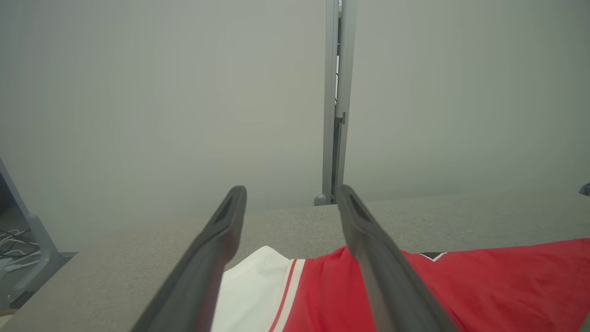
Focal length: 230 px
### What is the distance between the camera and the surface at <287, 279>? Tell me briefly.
Somewhere near 27.2 centimetres.

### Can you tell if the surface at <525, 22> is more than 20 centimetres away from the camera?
yes

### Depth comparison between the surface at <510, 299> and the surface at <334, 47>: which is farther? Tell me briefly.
The surface at <334, 47>, I'd say.

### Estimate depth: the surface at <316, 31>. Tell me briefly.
Around 57.1 centimetres.

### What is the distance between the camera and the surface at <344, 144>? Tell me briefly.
Roughly 71.5 centimetres from the viewpoint.

